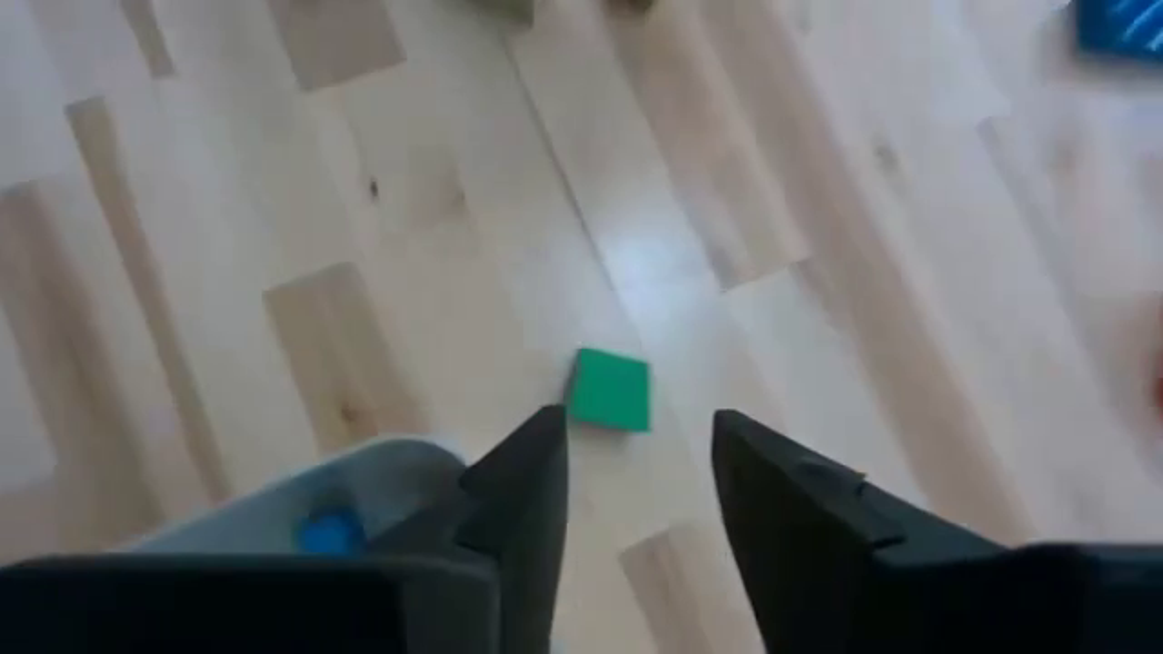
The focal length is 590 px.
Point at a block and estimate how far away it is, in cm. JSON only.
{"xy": [611, 393], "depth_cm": 23.7}
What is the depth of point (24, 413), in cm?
21.8
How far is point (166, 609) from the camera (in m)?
0.036
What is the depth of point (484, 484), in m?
0.074
